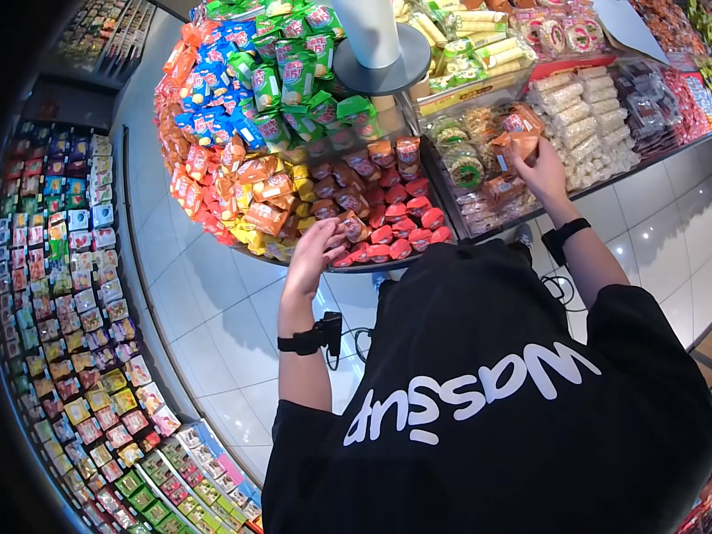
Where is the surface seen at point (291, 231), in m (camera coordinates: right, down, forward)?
(-0.159, -0.085, 0.651)

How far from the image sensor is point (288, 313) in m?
0.393

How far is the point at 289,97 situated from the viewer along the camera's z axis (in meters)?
0.390

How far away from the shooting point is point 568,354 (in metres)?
0.192

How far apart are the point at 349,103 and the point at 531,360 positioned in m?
0.442

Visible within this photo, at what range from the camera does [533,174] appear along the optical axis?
39.7cm

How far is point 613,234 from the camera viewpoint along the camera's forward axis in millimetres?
1183

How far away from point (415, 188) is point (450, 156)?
12.3cm

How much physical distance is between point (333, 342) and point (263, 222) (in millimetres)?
307

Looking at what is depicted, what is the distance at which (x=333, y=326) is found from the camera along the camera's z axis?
42.7cm

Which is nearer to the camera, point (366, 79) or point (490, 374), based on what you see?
point (490, 374)

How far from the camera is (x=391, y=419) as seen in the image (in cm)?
22.8

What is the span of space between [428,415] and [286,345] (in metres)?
0.255

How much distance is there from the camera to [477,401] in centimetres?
20.1

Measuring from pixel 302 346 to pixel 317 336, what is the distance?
0.099 ft

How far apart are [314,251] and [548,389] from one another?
341 mm

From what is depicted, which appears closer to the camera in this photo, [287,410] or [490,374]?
[490,374]

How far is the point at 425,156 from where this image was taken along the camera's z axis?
0.764 m

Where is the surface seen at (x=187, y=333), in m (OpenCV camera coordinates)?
(-1.467, 0.554, 1.980)

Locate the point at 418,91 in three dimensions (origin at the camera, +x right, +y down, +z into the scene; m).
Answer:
(0.106, -0.334, 0.432)
